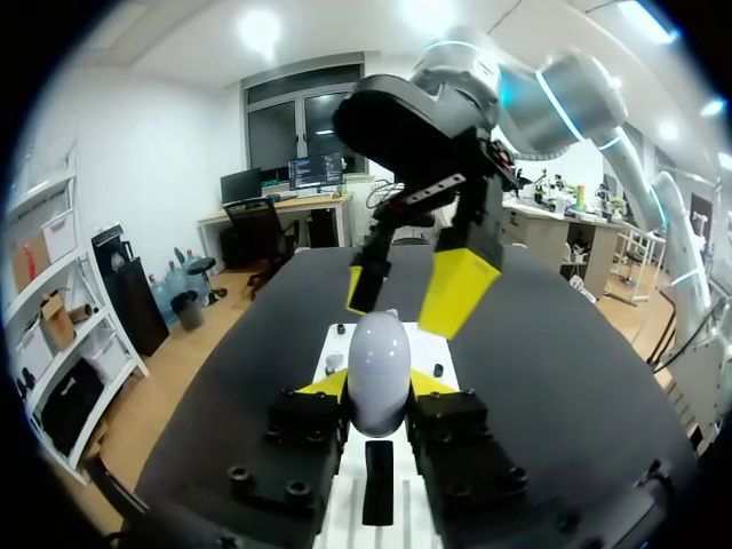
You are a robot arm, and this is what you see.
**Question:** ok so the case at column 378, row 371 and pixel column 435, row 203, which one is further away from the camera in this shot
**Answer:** pixel column 435, row 203

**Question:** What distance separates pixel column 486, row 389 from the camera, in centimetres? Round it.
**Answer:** 22cm

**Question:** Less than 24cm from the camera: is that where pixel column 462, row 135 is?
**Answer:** yes

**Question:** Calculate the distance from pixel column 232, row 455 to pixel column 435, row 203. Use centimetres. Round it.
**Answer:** 29cm

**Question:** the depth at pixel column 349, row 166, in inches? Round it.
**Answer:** 105in

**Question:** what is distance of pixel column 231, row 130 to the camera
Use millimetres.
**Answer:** 2248mm

